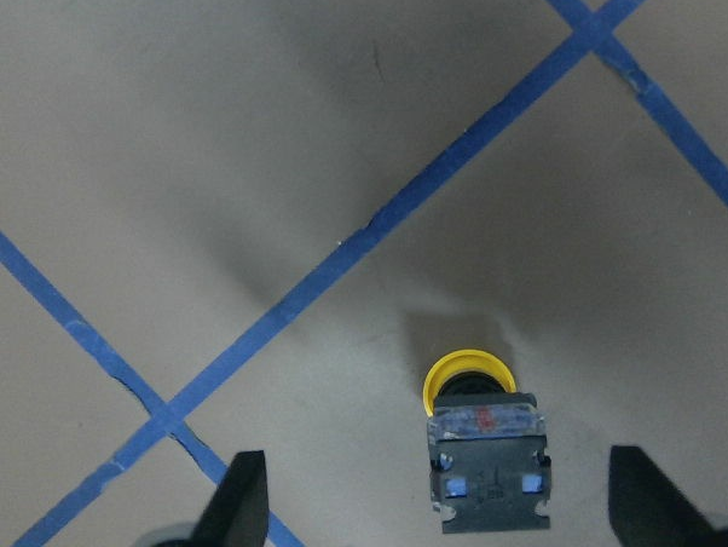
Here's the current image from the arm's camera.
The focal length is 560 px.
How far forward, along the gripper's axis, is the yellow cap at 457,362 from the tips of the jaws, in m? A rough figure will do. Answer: 0.08
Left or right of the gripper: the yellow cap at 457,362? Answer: right
